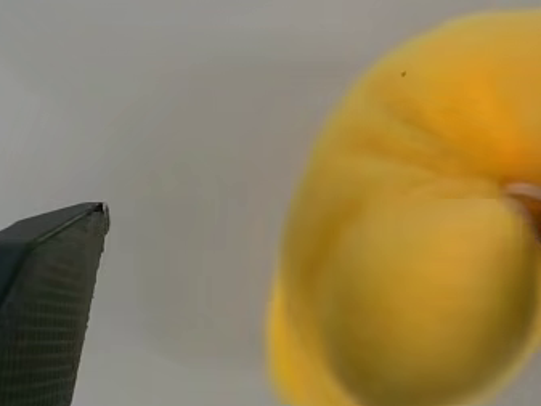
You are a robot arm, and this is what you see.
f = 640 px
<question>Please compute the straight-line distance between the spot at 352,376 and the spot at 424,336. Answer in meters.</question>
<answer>Roughly 0.012m.</answer>
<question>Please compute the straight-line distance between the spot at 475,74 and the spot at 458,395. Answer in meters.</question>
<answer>Roughly 0.048m.</answer>
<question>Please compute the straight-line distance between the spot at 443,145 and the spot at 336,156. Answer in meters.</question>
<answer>Roughly 0.017m.</answer>
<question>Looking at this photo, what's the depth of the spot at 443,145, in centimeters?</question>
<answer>Somewhere near 9.7cm.</answer>
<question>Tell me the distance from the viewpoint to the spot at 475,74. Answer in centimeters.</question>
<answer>Estimated at 9.6cm.</answer>
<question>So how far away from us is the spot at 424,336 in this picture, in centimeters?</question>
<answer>8.8cm from the camera.</answer>
